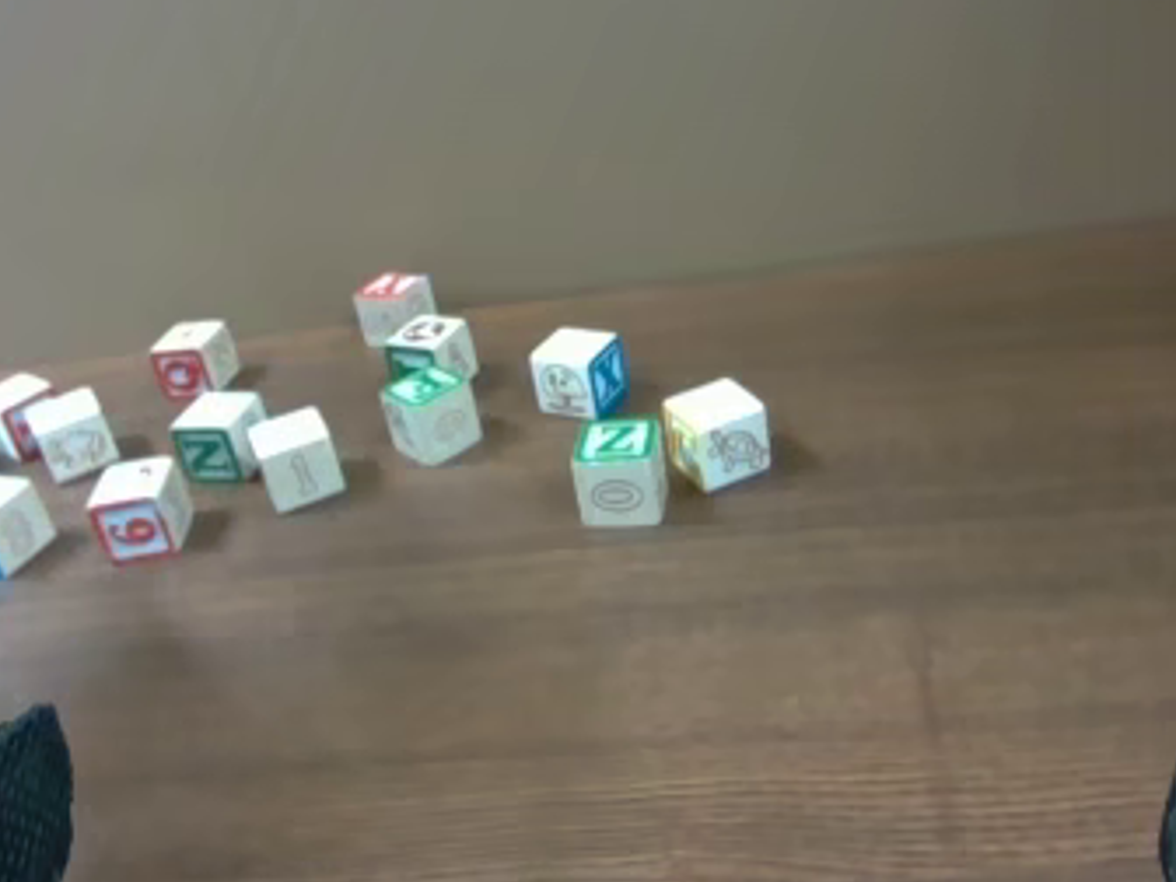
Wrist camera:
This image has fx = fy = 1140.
The green-faced cube at pixel x=617, y=470 is roughly 34 mm across.
To fit around the baseball cube at pixel x=145, y=505, the fingers should spread 39 mm.
In this image, the depth of the green-faced cube at pixel x=617, y=470 is roughly 425 mm.
